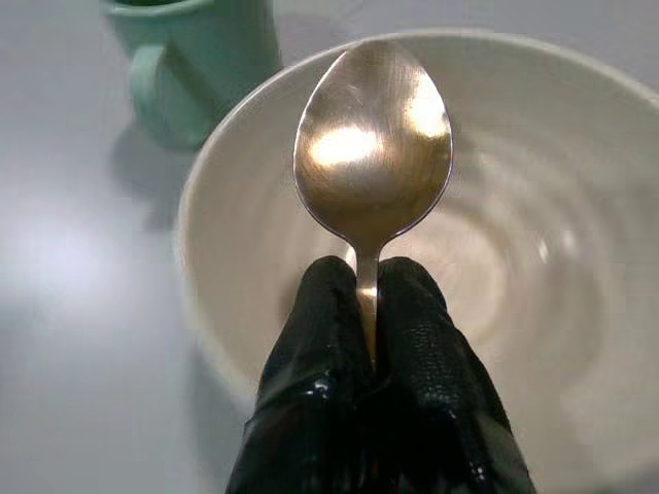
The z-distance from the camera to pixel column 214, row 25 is 17 centimetres.
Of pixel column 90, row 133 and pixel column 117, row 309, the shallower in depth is pixel column 117, row 309.
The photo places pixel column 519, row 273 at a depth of 16 centimetres.
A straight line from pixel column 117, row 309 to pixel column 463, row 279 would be 14 centimetres long.
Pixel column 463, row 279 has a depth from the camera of 16 centimetres.
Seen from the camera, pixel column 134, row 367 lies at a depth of 17 centimetres.
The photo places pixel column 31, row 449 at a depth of 15 centimetres.
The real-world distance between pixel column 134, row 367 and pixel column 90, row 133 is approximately 15 centimetres.
